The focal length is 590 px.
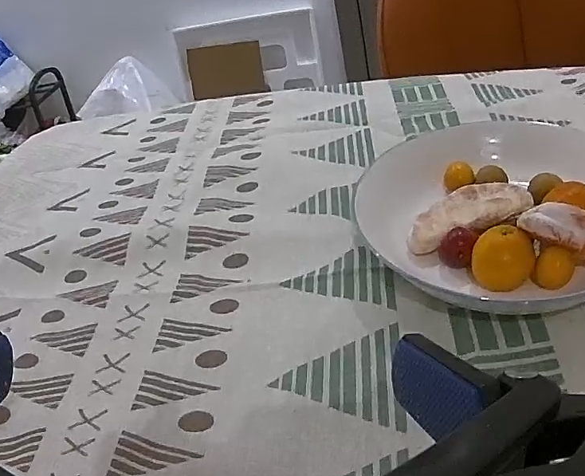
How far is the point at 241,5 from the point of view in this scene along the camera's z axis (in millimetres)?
1764

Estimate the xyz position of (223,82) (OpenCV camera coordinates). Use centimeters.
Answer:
(-21.6, -49.8, 185.8)

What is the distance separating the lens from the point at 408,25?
768mm

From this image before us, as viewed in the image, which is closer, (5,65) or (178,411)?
(178,411)

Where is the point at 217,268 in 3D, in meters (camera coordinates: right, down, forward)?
(-0.052, 0.021, 0.410)

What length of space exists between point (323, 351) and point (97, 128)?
475 mm

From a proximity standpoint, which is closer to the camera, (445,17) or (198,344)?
(198,344)

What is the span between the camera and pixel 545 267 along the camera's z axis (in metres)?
0.322

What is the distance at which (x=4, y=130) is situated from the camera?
1.912 metres

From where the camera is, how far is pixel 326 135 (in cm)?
54.3

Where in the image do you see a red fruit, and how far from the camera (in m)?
[459,246], 0.352 m

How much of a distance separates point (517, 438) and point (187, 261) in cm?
36.4

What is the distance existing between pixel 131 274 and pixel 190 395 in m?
0.137

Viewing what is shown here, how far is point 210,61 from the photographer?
1826mm

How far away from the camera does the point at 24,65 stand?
6.262ft

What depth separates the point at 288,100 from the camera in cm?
63.9

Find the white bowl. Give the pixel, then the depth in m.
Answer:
[422,163], 0.430 m

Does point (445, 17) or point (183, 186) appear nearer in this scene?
point (183, 186)

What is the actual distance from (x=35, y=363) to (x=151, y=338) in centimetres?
7.8
